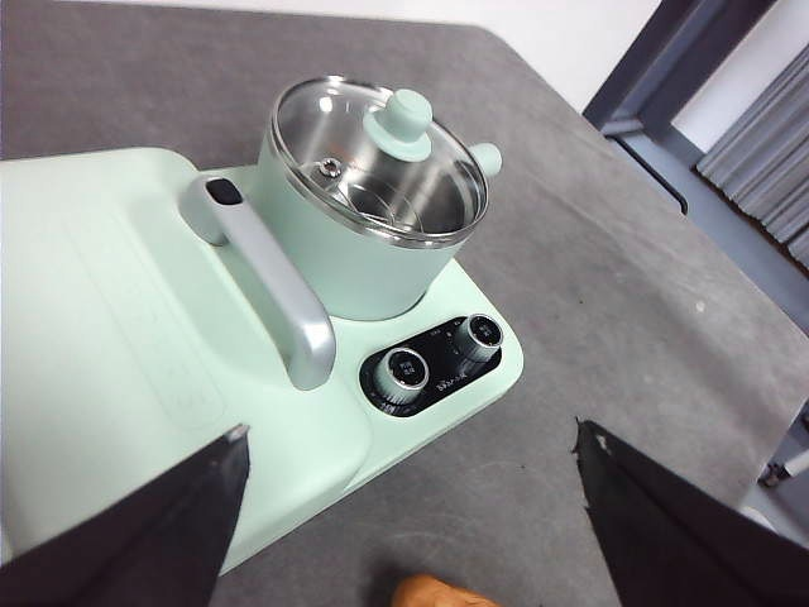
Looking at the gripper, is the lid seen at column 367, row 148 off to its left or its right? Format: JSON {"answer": "left"}
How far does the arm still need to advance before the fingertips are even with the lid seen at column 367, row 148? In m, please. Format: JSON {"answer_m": 0.278}
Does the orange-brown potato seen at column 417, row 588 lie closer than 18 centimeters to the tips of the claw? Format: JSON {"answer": false}
